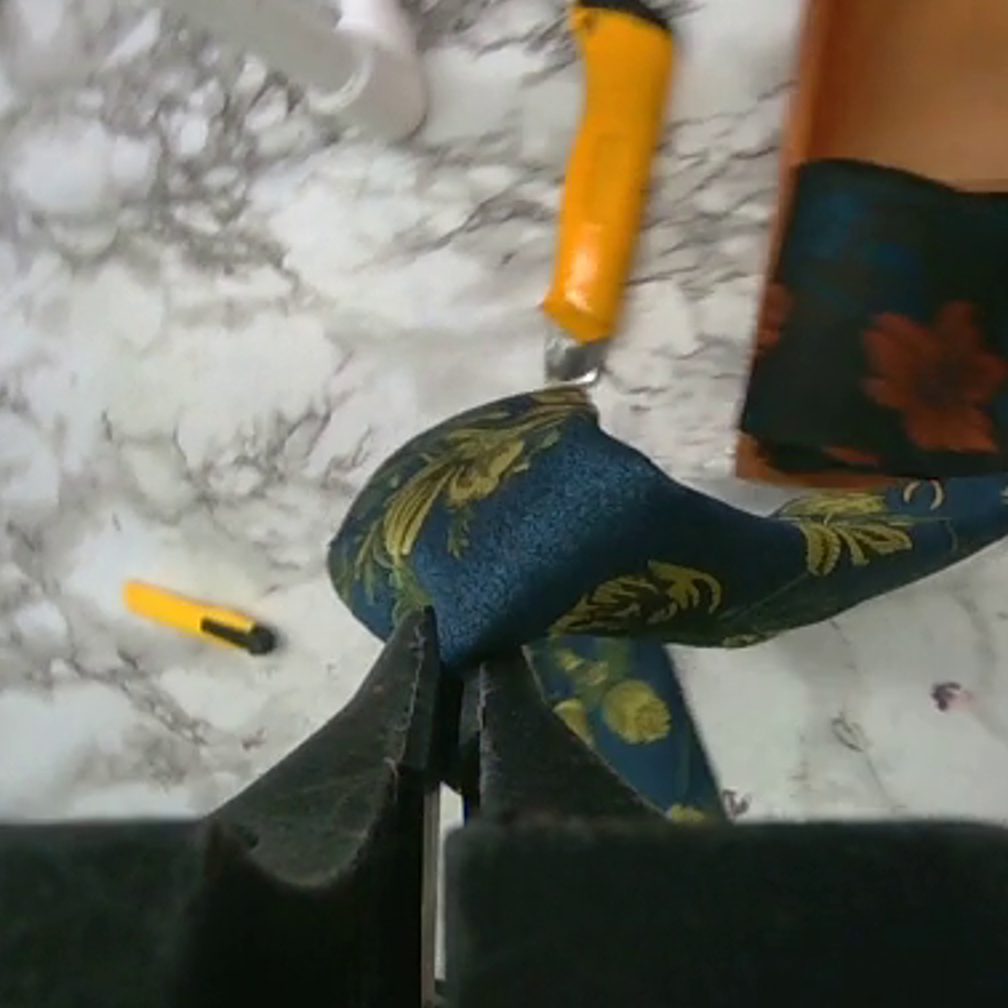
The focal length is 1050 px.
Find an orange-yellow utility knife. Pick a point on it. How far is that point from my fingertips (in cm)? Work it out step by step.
Where the fingertips would meet: at (468, 643), depth ≈ 14.9 cm
Orange-yellow utility knife: at (622, 38), depth ≈ 36.9 cm
Ahead = object depth − fingertip depth = 36.9 − 14.9 = 22.0 cm
Right of the fingertips ≈ 4.6 cm
Down from the fingertips ≈ -18.5 cm
Distance = √(ahead² + right² + down²) = √(22.0² + 4.6² + (-18.5)²) = 29.1 cm
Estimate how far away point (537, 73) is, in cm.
41.2
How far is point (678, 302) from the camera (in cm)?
37.6
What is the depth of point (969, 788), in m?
0.320
